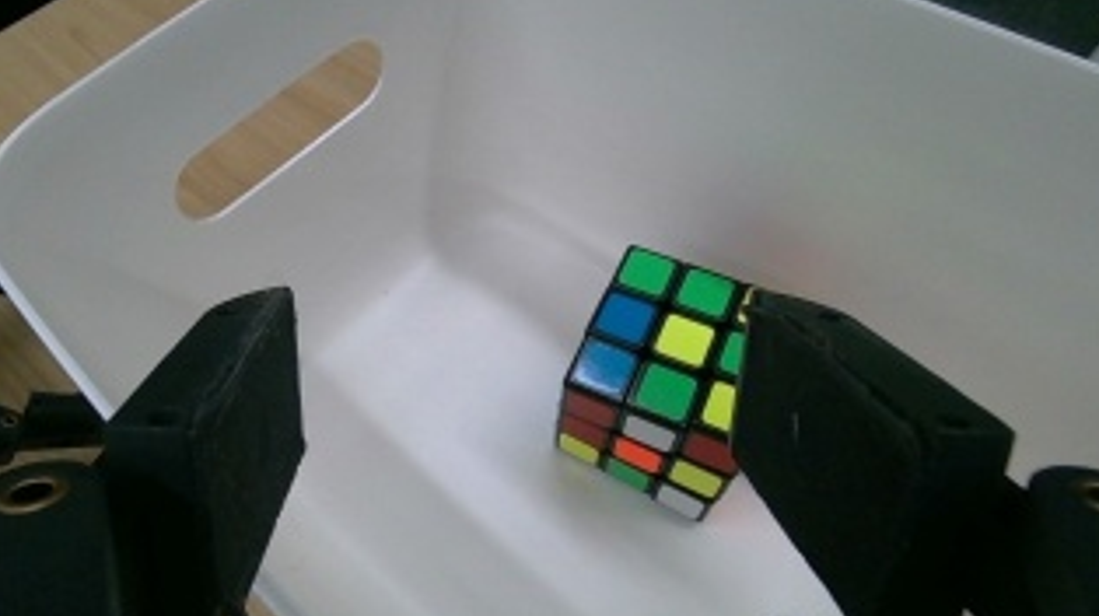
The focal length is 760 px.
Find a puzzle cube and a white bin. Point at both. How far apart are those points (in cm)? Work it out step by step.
Puzzle cube: pixel (645, 411), depth ≈ 21.7 cm
White bin: pixel (663, 89), depth ≈ 23.7 cm
Offset across the image ≈ 9.8 cm
Depth offset = 23.7 - 21.7 = 2.0 cm
Straight-line distance = √(offset across the image² + depth offset²) = √(9.8² + 2.0²) = 10.0 cm
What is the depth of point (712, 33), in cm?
21.3
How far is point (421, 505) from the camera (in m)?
0.265
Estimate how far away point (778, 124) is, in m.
0.216
